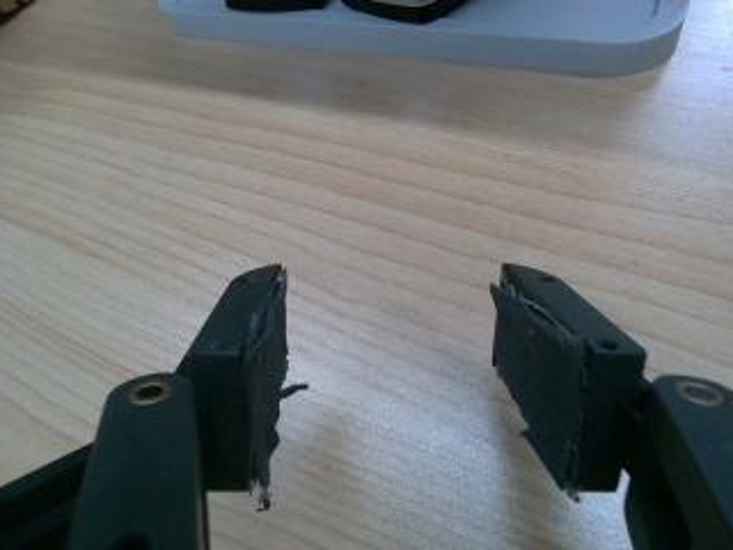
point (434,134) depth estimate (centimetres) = 17.3
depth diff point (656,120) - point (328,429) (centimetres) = 4.2
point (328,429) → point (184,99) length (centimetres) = 16.4
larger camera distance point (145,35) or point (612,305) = point (145,35)
